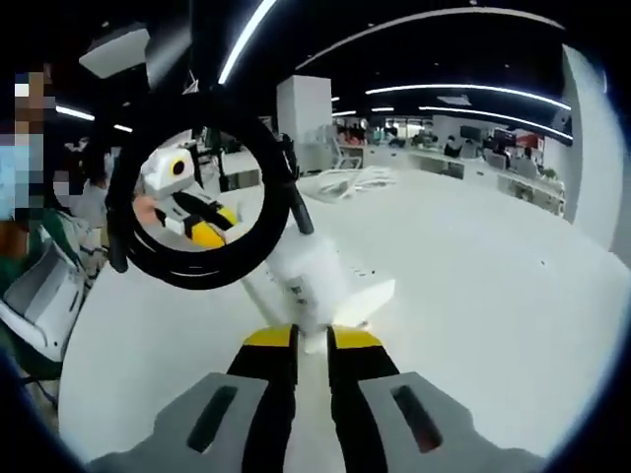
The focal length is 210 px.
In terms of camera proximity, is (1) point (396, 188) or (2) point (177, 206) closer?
(2) point (177, 206)

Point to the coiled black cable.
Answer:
(202, 192)

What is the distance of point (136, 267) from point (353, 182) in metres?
0.47

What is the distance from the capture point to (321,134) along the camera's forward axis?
13.005 ft

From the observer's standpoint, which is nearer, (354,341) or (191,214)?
(354,341)

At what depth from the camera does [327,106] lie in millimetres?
4109

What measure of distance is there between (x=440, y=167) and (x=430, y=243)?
9.633 ft

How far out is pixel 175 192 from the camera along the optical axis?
267 millimetres

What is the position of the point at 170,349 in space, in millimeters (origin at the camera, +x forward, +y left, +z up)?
(123, 116, -91)

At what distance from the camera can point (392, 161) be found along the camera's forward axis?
246.5cm

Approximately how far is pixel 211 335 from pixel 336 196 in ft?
1.26

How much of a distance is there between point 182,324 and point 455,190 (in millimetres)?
797

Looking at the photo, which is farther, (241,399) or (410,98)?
(410,98)

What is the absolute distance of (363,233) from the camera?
31.0 centimetres

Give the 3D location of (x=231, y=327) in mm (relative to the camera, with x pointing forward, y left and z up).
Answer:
(154, 68, -76)

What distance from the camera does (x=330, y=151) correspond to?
3.58m

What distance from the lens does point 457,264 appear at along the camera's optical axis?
0.22m

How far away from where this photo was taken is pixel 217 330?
0.15 meters
